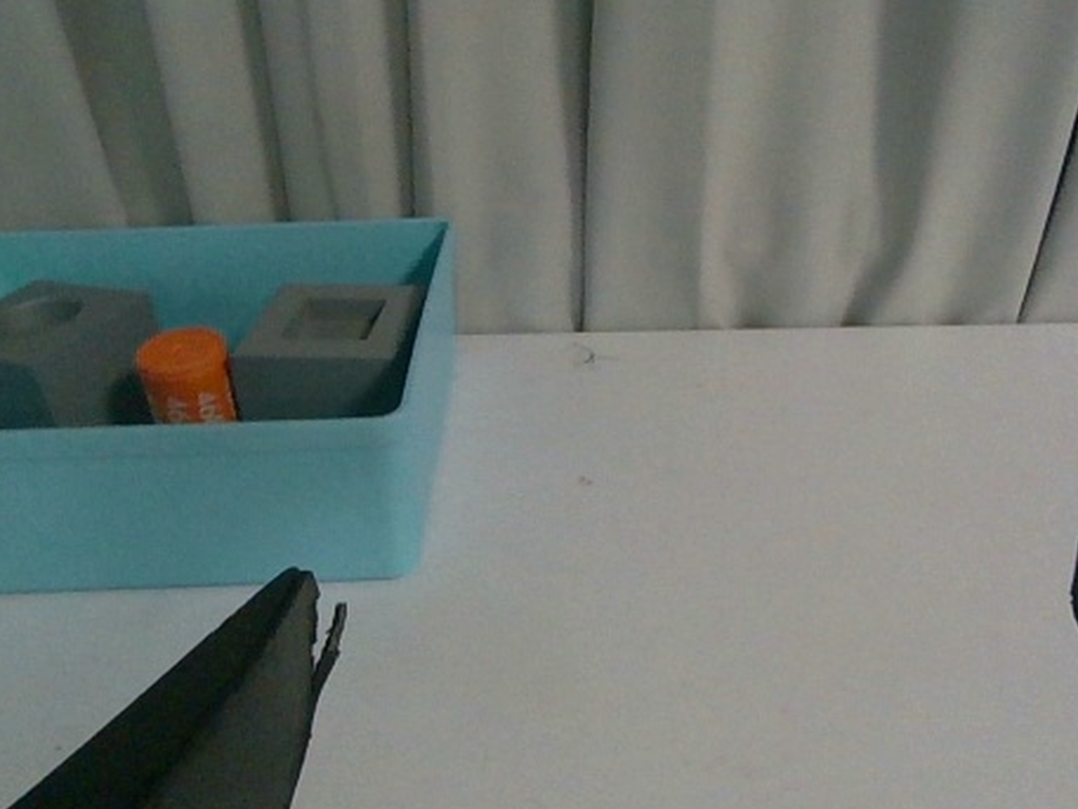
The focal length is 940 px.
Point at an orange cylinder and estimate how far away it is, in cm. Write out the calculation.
Position in the image: (182, 364)
Edges: (143, 383), (227, 371)
Apparent size = sqrt((227 - 143)**2 + (383 - 371)**2) = 85 px
Actual size ~ 4.3 cm
Depth = focal length * actual size / apparent size = 940 * 4.3 / 85 = 47.6 cm
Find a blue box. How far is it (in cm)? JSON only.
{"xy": [355, 477], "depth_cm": 43.0}
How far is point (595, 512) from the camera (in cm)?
52.2
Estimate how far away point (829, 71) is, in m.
0.591
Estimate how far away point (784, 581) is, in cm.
47.5
